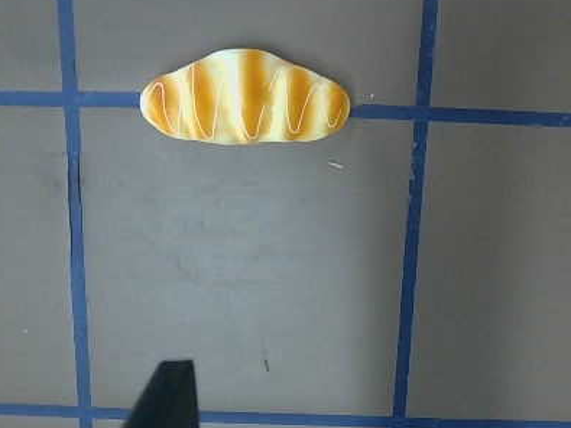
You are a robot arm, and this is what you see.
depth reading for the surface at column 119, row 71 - 0.457 m.
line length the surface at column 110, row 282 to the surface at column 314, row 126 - 0.189 m.
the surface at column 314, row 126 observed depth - 0.428 m.
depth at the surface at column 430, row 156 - 0.455 m.
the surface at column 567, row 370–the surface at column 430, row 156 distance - 0.195 m.
